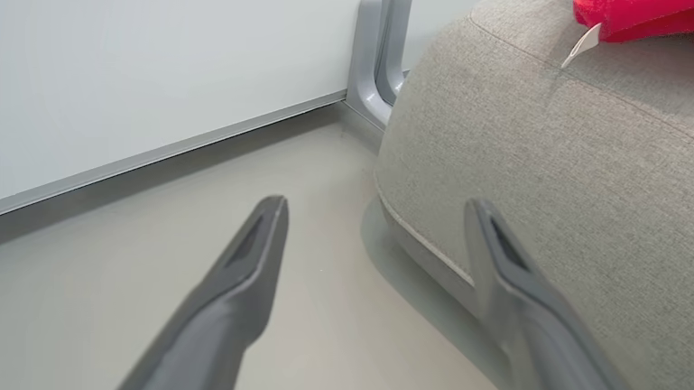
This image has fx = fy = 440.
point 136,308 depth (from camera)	488 millimeters
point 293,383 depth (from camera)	455 millimeters
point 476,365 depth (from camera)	499 millimeters
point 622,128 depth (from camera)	302 millimeters
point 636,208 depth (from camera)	296 millimeters
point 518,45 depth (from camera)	353 millimeters
